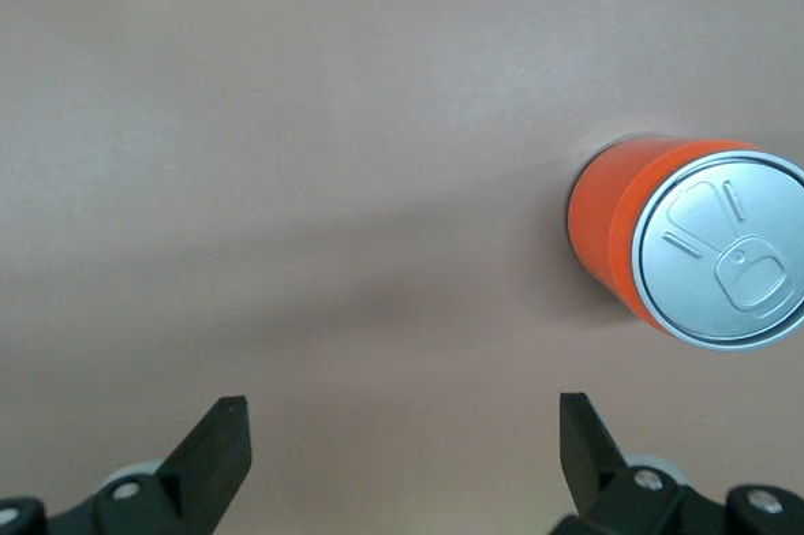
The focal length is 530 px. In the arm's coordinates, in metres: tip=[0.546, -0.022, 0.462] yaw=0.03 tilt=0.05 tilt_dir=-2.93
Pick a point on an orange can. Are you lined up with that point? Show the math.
Orange can: at (707, 234)
Spot straight below the gripper: (448, 209)
Gap right in the picture ≈ 0.213 m
Gap up in the picture ≈ 0.005 m (as if seen from straight overhead; perspective puts the point's pixel below the landing spot)
Picture right, in the arm's axes = (cos(yaw), sin(yaw)) = (cos(0.03), sin(0.03)) = (1.000, 0.030)
Picture up, in the arm's axes = (-sin(yaw), cos(yaw)) = (-0.030, 1.000)
Move = gap right × picture right + gap up × picture up = 0.213 × (1.000, 0.030) + 0.005 × (-0.030, 1.000) = (0.213, 0.011) m
Target = tip + move = (0.546, -0.022) + (0.213, 0.011) = (0.759, -0.011) m
Distance to move = √(0.213² + 0.011²) = 0.213 m
Lined up (within 0.02 m)? 0.213 ≥ 0.02, so no
